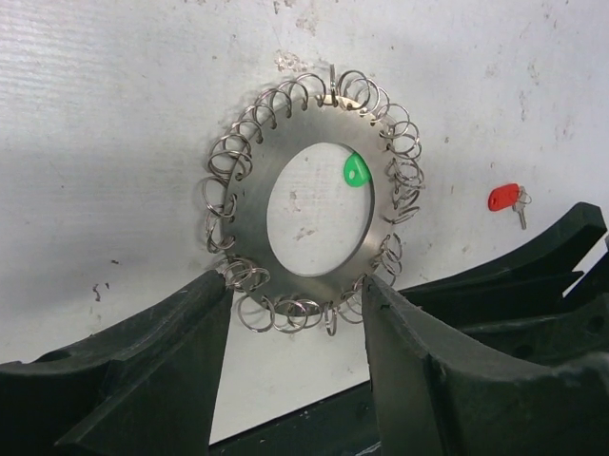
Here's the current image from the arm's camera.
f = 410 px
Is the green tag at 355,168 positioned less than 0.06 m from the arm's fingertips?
Nope
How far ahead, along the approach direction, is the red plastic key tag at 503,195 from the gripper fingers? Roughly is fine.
8 in
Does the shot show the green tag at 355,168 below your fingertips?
Nope
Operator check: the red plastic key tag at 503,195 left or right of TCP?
Right
